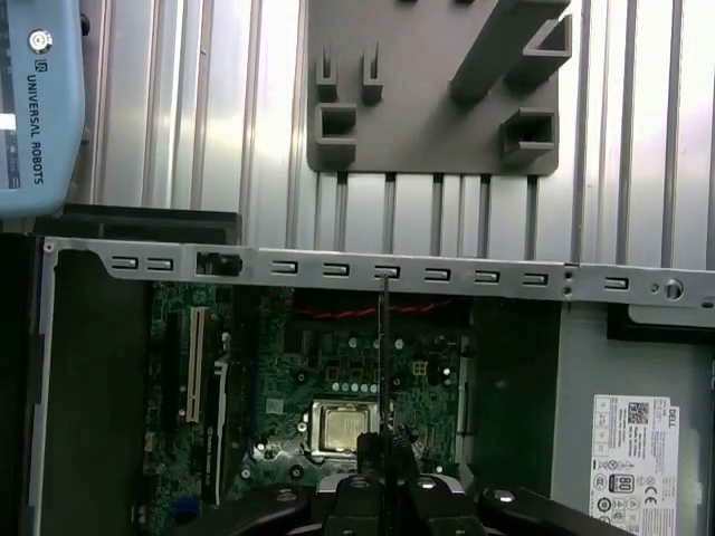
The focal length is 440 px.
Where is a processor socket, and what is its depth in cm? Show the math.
Pixel: (339, 421)
Opposite edges: (342, 457), (345, 401)
Size in pixels = √((345 − 342)² + (457 − 401)²) = 56 px
True size ≈ 4.4 cm
Distance from the camera = focal length × true size ÷ size in pixels = 440 × 4.4 ÷ 56 = 34.6 cm
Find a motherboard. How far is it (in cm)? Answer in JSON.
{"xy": [244, 418], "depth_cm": 31.5}
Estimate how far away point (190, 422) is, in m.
0.342
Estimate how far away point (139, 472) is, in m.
0.334
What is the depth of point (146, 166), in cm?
35.4
